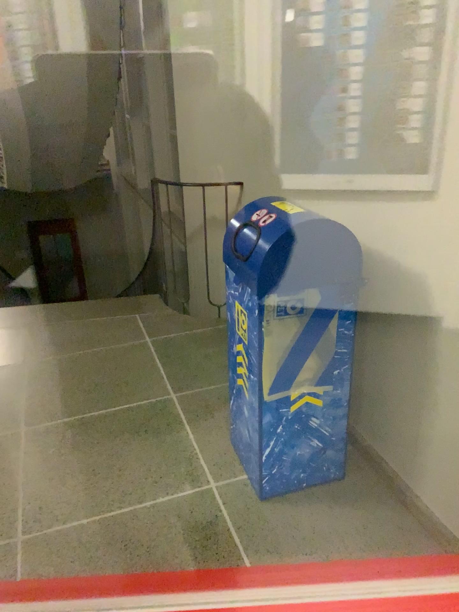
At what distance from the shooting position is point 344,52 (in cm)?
188

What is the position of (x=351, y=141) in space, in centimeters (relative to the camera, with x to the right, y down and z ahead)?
(47, -60, 193)

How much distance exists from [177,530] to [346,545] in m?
0.58

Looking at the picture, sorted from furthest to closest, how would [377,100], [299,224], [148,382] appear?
[377,100] → [299,224] → [148,382]

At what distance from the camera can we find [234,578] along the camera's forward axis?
0.44 m

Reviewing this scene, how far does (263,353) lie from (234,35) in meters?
2.08

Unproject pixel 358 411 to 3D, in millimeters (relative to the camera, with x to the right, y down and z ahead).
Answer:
(546, 470, 2137)

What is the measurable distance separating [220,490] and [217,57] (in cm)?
260

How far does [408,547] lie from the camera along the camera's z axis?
1834 millimetres

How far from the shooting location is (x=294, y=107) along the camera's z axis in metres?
2.31

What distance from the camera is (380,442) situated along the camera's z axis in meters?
2.07

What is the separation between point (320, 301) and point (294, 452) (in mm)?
604

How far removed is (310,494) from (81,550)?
859 mm

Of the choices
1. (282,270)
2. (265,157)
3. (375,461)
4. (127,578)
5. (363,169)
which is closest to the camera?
(127,578)

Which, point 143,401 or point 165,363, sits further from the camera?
point 143,401

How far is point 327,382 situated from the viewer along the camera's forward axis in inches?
72.5

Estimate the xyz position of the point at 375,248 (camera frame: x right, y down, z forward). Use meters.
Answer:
(0.55, -0.19, 1.90)

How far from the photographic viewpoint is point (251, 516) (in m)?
1.87

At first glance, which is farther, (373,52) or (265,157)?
(373,52)

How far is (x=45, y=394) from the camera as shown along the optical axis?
2596mm

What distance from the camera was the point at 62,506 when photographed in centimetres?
190

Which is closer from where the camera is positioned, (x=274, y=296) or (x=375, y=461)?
(x=274, y=296)

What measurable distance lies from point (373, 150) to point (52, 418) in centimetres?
184
